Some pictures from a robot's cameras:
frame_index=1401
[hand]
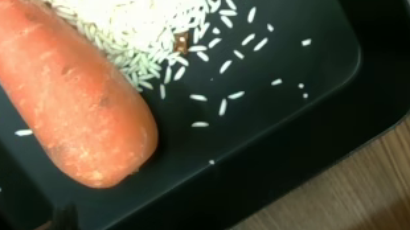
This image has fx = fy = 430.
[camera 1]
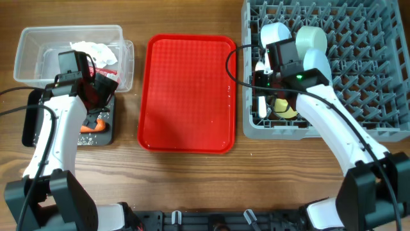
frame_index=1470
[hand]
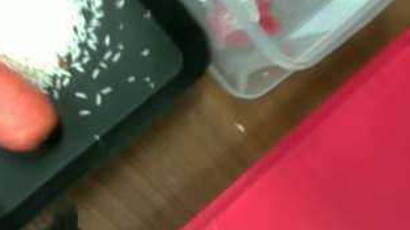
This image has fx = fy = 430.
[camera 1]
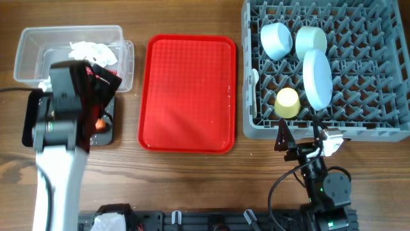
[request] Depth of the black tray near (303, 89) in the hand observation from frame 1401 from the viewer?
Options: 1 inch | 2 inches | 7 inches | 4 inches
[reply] 7 inches
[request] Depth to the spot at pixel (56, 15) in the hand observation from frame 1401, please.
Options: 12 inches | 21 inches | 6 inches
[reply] 6 inches
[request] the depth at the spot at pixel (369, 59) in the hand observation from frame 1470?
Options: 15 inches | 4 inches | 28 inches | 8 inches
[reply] 15 inches
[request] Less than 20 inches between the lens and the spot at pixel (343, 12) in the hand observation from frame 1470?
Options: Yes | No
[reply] Yes
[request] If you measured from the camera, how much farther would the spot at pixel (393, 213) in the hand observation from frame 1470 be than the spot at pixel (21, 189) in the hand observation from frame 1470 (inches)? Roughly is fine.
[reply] 3 inches
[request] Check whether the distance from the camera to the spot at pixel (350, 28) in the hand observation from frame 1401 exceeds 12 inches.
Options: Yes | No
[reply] No
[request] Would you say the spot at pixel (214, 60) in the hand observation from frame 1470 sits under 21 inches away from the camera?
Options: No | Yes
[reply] Yes
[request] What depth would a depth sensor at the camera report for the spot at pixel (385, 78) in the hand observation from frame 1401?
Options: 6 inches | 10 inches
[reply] 6 inches
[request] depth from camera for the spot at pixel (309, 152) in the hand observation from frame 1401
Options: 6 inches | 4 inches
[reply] 6 inches
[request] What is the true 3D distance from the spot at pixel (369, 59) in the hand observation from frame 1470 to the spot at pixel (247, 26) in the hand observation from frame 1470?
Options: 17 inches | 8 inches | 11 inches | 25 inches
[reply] 8 inches
